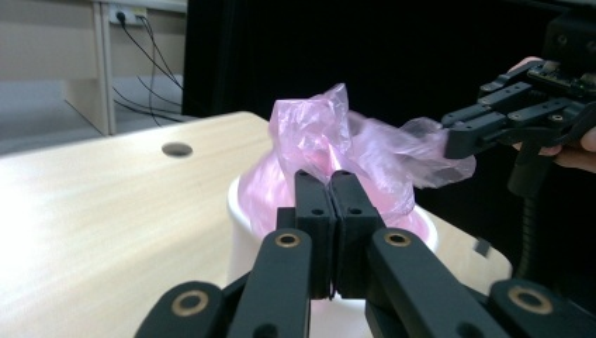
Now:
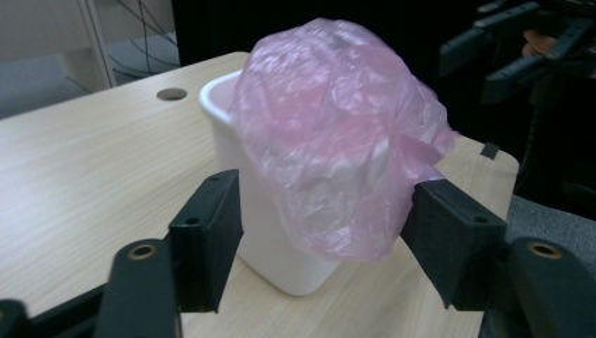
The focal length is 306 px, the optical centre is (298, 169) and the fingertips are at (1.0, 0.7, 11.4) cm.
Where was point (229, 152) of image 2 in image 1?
[244, 252]
